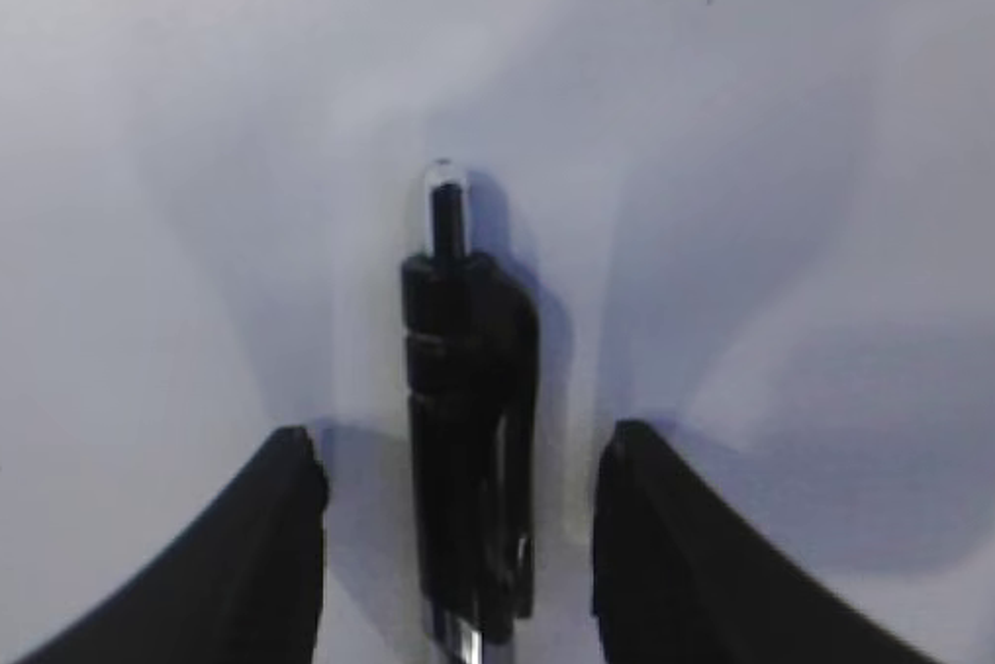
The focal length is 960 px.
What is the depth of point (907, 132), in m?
0.11
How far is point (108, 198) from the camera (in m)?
0.12
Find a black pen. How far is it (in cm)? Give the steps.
Pixel: (471, 347)
Edges: (413, 462), (529, 456)
Apparent span = √((529 - 413)² + (462 - 456)²) = 116 px
Actual span ≈ 1.4 cm
Distance = focal length · actual span / apparent span = 960 · 1.4 / 116 = 11.6 cm
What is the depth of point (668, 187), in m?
0.11
